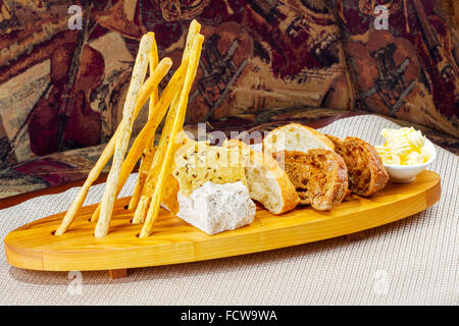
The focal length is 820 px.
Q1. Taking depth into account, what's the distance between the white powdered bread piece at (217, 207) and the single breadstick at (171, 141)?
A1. 8.1cm.

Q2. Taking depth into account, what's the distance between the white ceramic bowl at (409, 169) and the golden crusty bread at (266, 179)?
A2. 16.1cm.

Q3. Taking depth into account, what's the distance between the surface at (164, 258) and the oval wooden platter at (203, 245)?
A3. 3.8cm.

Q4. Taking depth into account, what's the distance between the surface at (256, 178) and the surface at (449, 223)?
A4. 22.1cm.

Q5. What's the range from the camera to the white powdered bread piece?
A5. 76.5cm.

